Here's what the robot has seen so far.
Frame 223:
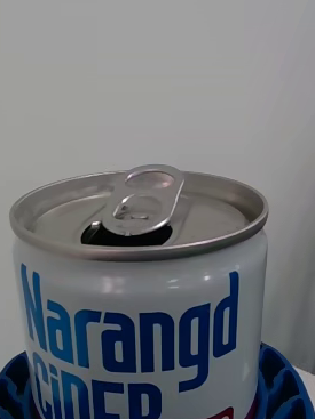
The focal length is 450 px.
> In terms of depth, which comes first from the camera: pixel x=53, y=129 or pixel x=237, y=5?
Pixel x=53, y=129 and pixel x=237, y=5 differ in depth, and the closer of them is pixel x=53, y=129.
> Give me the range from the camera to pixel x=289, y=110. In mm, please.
From the viewpoint of this photo, pixel x=289, y=110 is 597 mm away.
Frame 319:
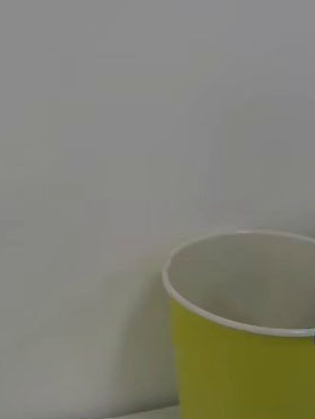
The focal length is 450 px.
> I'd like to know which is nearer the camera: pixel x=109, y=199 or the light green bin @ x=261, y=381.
In this photo, of pixel x=109, y=199 and the light green bin @ x=261, y=381, the one closer to the camera is the light green bin @ x=261, y=381.
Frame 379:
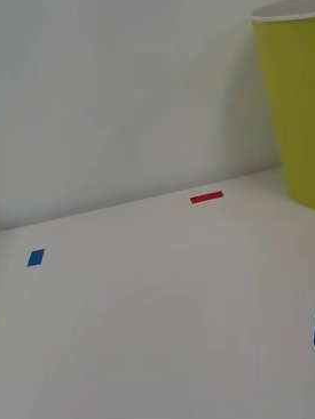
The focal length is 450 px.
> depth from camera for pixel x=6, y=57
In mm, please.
The camera is separated from pixel x=6, y=57 by 576 mm.
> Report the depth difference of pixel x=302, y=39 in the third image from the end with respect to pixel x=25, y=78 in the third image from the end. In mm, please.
The distance from the camera to pixel x=302, y=39 in the third image from the end minus the distance to pixel x=25, y=78 in the third image from the end comes out to 308 mm.
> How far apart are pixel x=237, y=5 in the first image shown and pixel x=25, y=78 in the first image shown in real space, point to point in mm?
Going straight from pixel x=237, y=5 in the first image shown to pixel x=25, y=78 in the first image shown covers 246 mm.
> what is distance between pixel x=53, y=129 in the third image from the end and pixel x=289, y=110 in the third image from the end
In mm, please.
The estimated distance from pixel x=289, y=110 in the third image from the end to pixel x=53, y=129 in the third image from the end is 400 mm.
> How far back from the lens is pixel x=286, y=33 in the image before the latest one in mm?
Pixel x=286, y=33 in the image before the latest one sits 472 mm from the camera.
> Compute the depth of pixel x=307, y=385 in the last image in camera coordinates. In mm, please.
Looking through the camera, pixel x=307, y=385 in the last image is about 338 mm away.
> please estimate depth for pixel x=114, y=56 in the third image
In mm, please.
The z-distance from the camera to pixel x=114, y=56 in the third image is 584 mm.
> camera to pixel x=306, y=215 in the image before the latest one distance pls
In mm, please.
In camera coordinates, pixel x=306, y=215 in the image before the latest one has a depth of 552 mm.
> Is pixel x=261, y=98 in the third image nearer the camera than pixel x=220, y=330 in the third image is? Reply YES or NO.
NO
